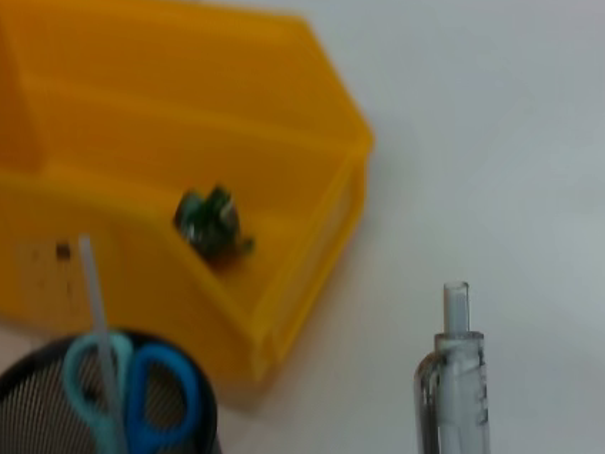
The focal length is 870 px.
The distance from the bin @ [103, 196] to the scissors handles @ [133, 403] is 8 cm.
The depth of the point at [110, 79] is 46 cm.
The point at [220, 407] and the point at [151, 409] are 10 cm apart.
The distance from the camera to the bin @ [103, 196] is 33 cm.
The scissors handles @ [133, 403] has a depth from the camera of 29 cm.
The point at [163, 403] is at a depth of 30 cm.
